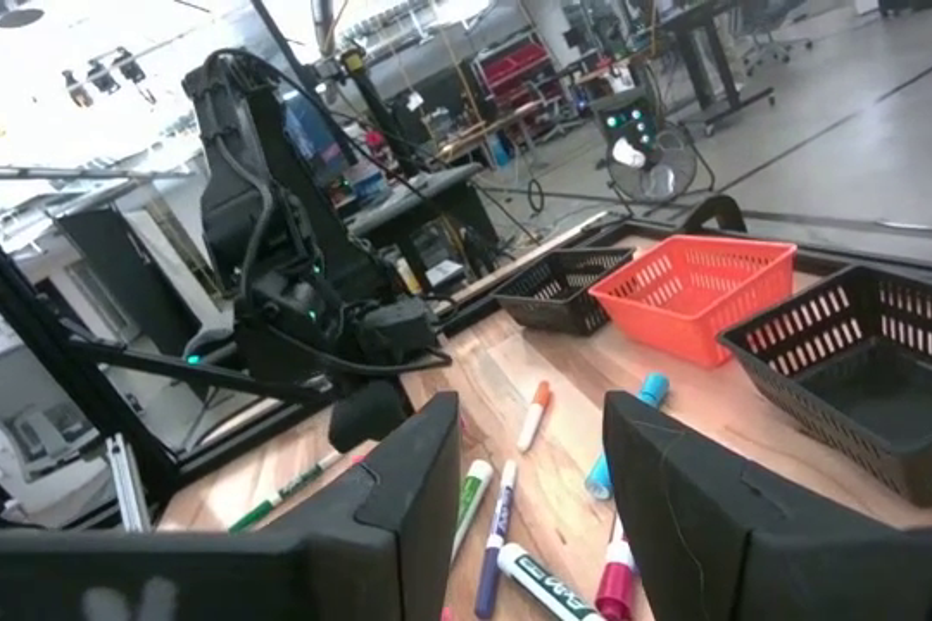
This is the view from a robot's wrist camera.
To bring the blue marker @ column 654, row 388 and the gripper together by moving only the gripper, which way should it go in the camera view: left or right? right
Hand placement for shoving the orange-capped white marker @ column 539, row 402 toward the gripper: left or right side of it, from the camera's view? right
